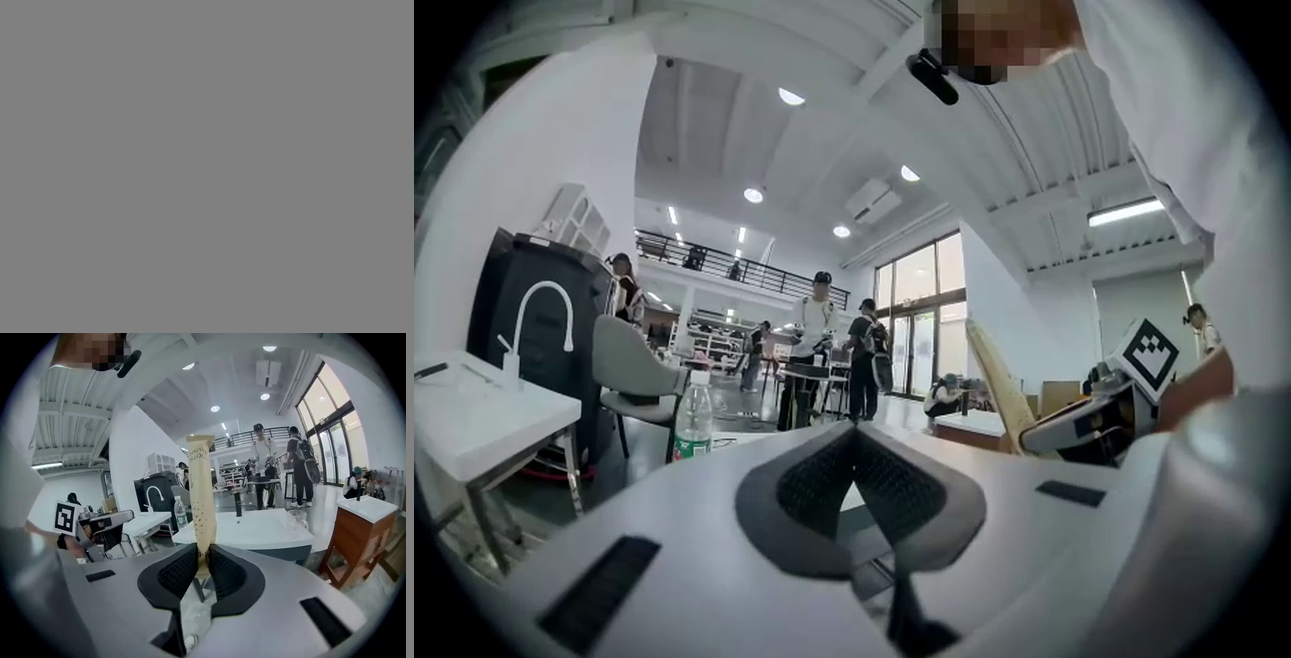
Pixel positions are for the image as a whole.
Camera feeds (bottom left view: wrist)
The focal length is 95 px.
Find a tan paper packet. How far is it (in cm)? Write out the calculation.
Pixel: (200, 504)
Edge pixels: (191, 507), (214, 506)
Apparent size = sqrt((214 - 191)^2 + (507 - 506)^2) = 23 px
True size: about 2.5 cm
Depth = focal length * true size / apparent size = 95 * 2.5 / 23 = 10.3 cm
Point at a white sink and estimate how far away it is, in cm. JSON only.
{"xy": [267, 527], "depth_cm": 41.3}
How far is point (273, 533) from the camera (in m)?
0.350
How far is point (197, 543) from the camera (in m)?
0.101
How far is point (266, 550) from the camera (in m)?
0.315
